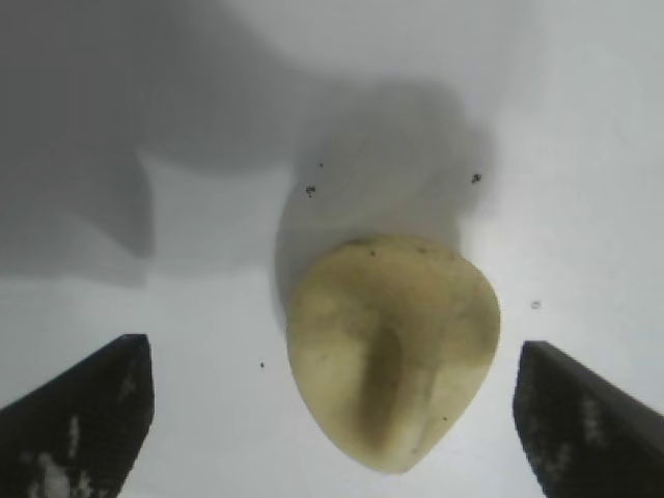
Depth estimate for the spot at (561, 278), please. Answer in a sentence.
That's 16.2 centimeters.
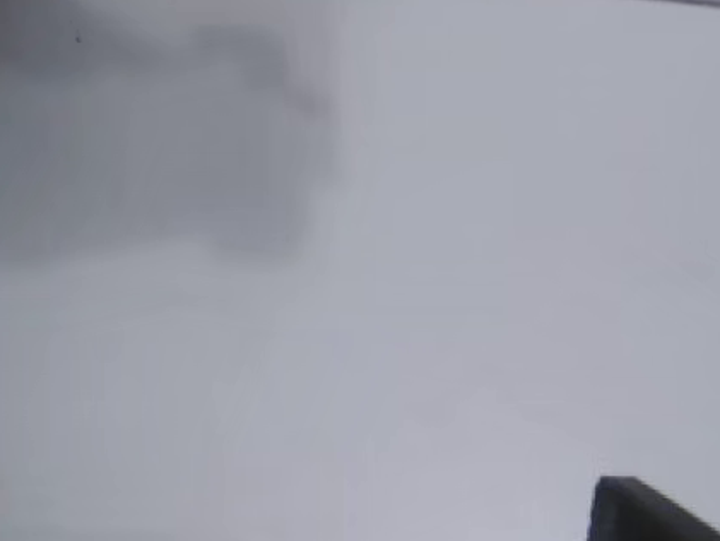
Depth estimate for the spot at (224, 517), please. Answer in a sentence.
That's 24.7 centimeters.
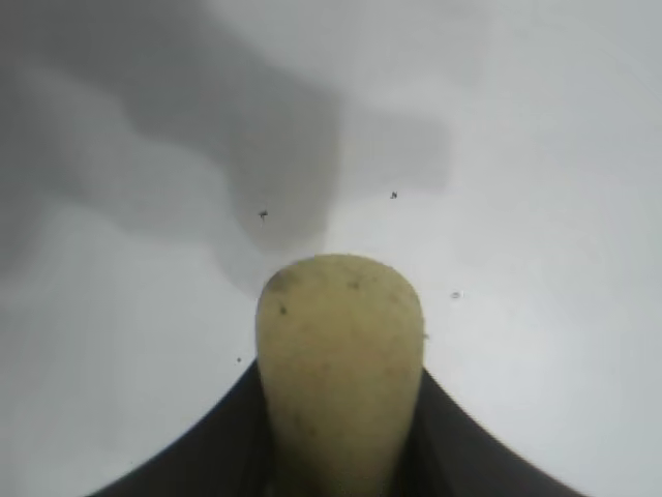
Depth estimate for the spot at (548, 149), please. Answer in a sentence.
That's 19.3 centimeters.
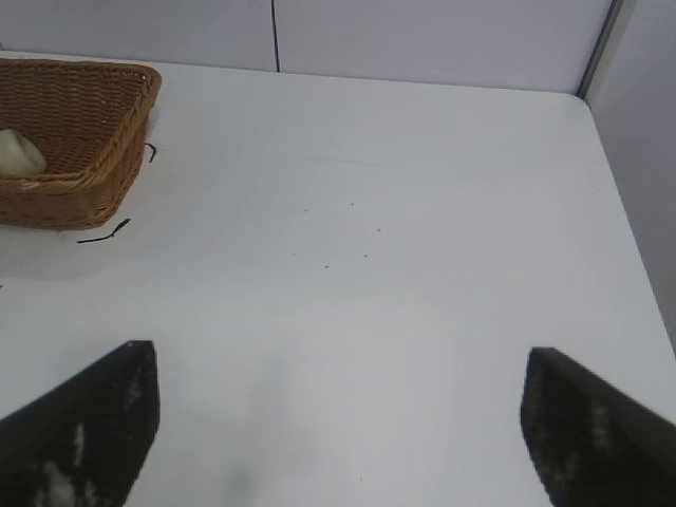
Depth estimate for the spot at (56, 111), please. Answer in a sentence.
That's 56.4 centimeters.
